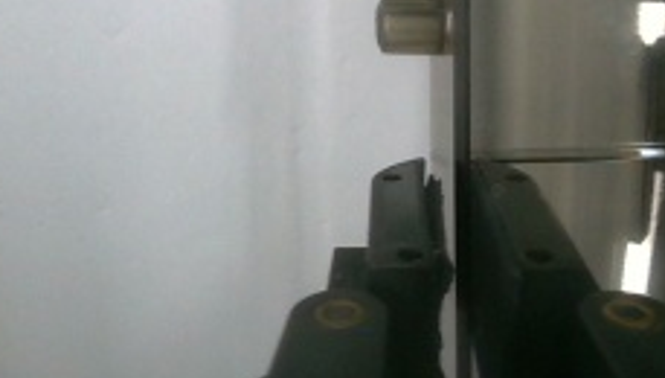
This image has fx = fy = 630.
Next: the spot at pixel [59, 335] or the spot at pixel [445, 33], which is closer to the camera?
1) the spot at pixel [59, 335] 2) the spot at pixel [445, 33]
2

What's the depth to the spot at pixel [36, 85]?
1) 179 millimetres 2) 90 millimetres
1

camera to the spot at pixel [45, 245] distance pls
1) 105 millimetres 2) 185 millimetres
2

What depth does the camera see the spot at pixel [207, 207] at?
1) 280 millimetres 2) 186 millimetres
2

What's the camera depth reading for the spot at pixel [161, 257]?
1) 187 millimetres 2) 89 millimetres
1

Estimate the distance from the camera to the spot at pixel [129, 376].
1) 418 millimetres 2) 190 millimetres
2

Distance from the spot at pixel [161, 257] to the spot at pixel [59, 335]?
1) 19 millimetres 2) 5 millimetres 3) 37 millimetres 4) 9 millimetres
3

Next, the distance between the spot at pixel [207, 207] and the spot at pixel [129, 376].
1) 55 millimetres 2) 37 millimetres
1

